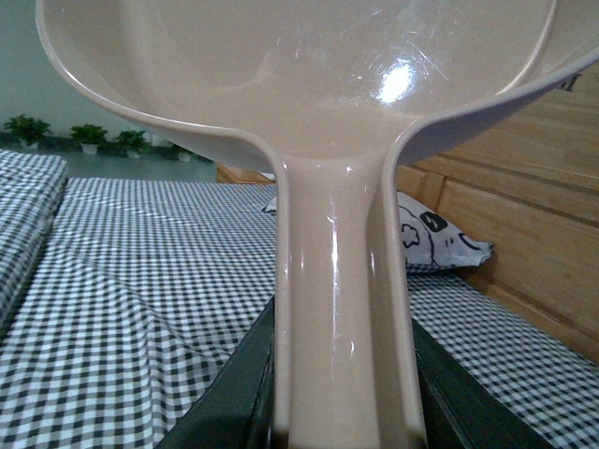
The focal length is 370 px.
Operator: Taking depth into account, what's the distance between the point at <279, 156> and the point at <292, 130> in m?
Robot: Measured point to point, the point at <279, 156> and the point at <292, 130> are 0.073 m apart.
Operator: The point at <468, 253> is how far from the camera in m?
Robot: Relative to the camera, the point at <468, 253> sits at a depth of 0.910 m.
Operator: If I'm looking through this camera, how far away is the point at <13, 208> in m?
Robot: The range from the camera to the point at <13, 208> is 0.842 m.
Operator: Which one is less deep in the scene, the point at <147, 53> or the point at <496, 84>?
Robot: Weighing the point at <147, 53> against the point at <496, 84> for camera distance, the nearer is the point at <496, 84>.
